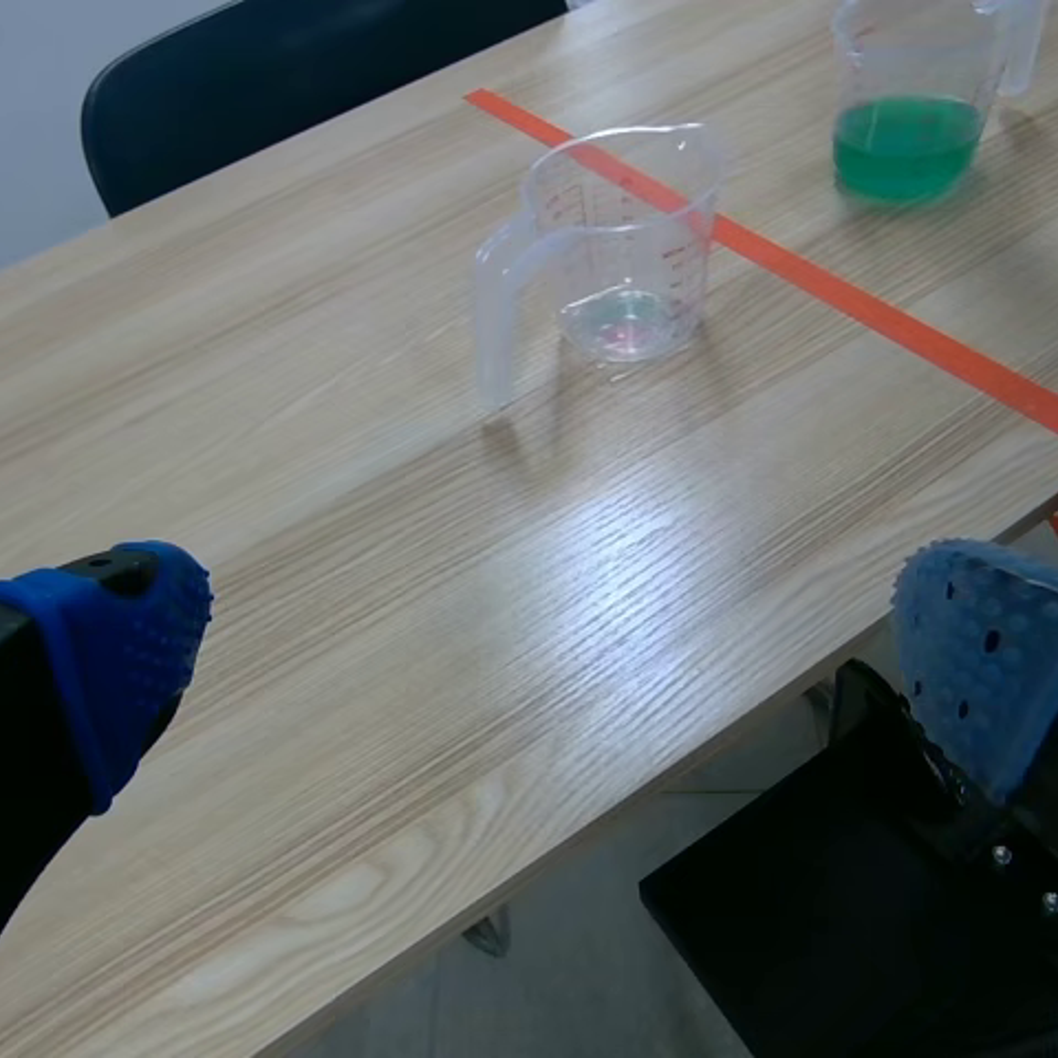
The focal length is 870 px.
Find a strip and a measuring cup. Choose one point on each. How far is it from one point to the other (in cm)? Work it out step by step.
Strip: pixel (1037, 402), depth: about 37.8 cm
Measuring cup: pixel (624, 263), depth: about 39.0 cm
Offset across the image: about 19.1 cm
Depth offset = 39.0 - 37.8 = 1.2 cm
Distance = sqrt(offset across the image^2 + depth offset^2) = sqrt(19.1^2 + 1.2^2) = 19.1 cm
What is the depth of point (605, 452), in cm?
40.6
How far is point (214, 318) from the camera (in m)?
0.539
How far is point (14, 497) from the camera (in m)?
0.464
